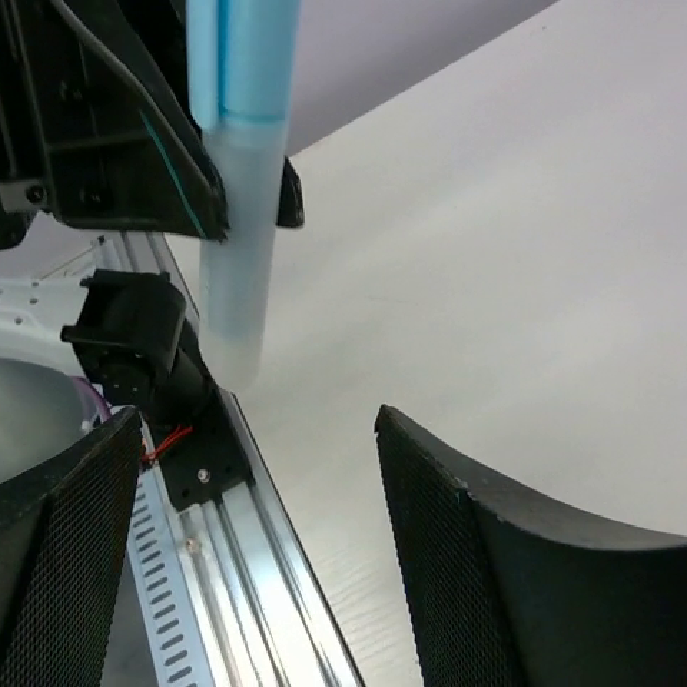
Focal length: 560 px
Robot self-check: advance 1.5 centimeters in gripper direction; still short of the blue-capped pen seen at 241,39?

yes

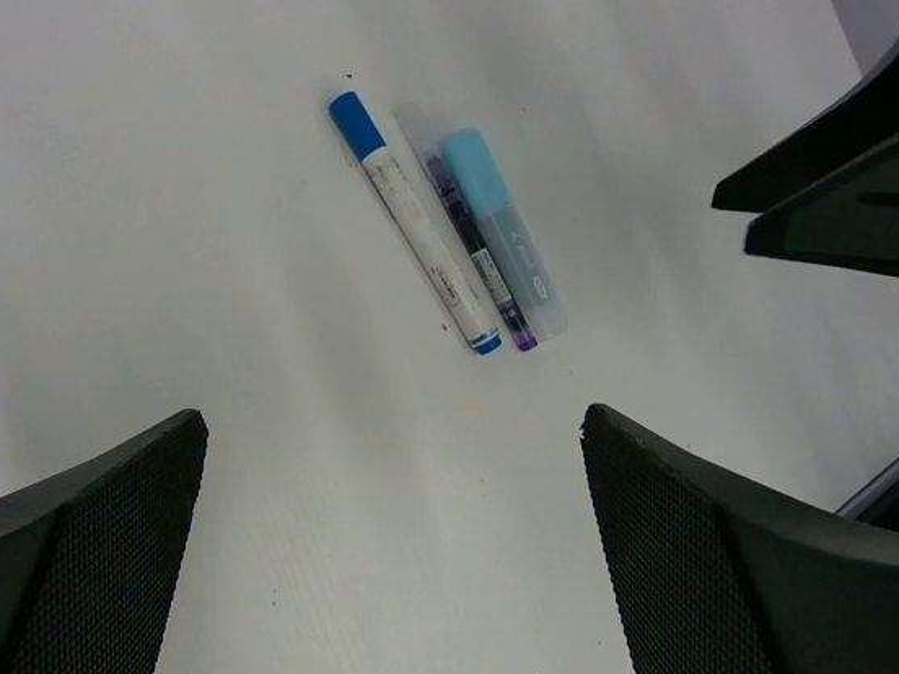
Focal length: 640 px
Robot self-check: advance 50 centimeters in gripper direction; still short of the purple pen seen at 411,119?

no

